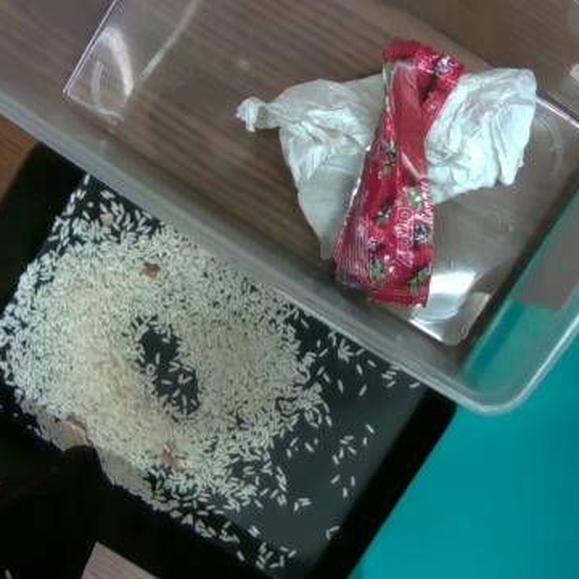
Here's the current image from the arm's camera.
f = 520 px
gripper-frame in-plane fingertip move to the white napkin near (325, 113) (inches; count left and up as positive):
[+0.6, +1.5]
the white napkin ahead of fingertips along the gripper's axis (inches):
7.9
